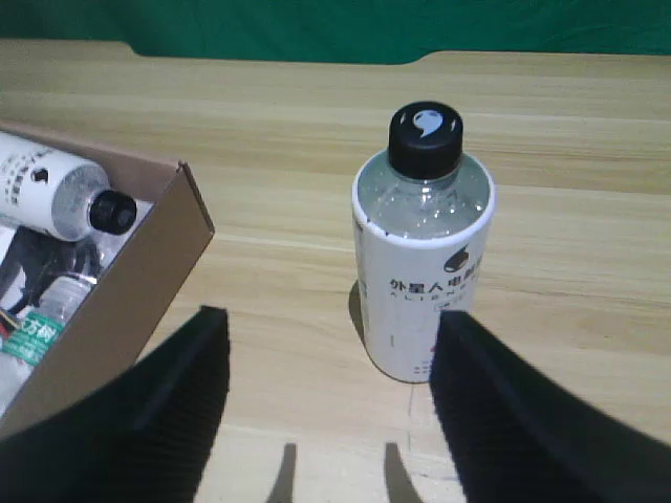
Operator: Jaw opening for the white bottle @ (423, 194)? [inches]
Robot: Somewhere near 2.3 inches.
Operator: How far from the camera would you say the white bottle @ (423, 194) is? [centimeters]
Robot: Maybe 21.6 centimeters.
